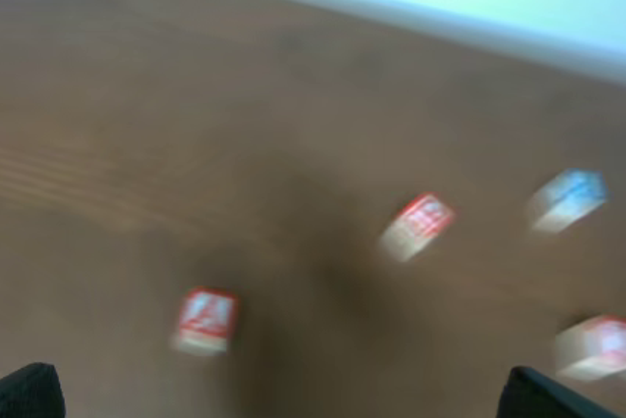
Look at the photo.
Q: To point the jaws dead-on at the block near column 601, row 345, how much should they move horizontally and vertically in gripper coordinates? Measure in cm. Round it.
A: 23 cm to the right and 15 cm down
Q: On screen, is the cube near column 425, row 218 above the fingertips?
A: yes
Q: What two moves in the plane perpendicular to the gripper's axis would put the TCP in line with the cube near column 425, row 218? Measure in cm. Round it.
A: 11 cm to the right and 9 cm down
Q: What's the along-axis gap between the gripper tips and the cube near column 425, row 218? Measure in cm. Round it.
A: ~26 cm
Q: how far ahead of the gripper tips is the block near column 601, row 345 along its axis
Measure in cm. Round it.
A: ~19 cm
